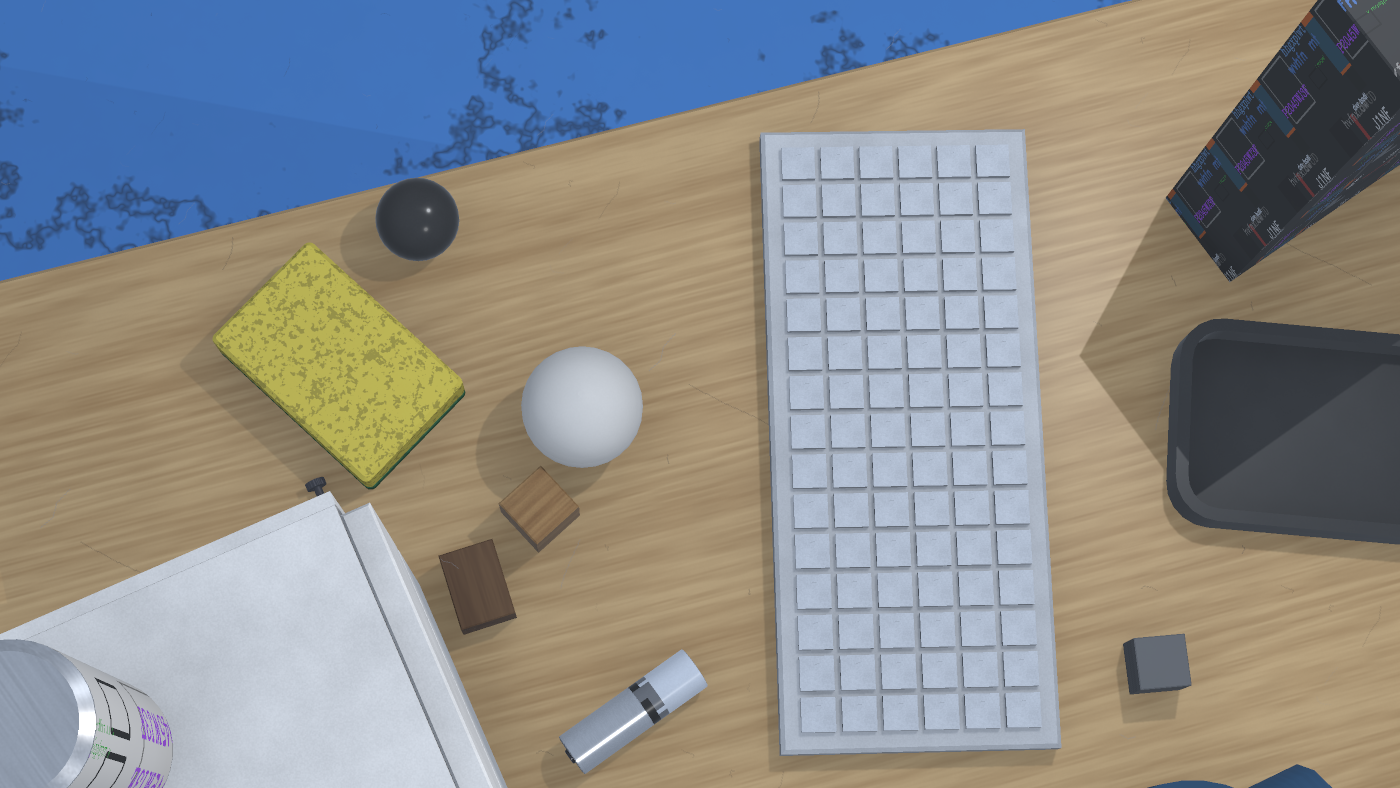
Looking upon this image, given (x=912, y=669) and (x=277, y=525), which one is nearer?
(x=277, y=525)

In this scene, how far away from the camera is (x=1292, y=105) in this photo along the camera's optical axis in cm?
96.2

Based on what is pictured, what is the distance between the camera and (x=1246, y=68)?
3.793 ft

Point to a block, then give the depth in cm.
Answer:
(477, 586), 106.6 cm

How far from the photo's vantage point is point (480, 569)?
1.07m

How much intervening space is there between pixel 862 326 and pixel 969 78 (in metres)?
0.14

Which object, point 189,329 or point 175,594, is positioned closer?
point 175,594

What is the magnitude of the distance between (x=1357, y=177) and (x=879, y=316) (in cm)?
22.9

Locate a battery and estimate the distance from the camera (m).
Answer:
[633,711], 1.055 m

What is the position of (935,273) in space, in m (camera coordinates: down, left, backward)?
(-0.058, -0.113, -1.109)

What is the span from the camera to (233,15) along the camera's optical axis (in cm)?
200.3

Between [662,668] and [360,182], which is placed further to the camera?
[360,182]

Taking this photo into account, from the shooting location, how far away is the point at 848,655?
1.07 meters

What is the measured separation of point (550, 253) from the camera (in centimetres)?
112.2

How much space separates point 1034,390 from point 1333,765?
0.22 metres

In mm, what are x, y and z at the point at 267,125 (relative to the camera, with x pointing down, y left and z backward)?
(-231, 372, -1982)

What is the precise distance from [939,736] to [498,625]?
0.21 m

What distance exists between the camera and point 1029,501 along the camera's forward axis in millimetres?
1090

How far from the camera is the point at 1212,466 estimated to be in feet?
3.63
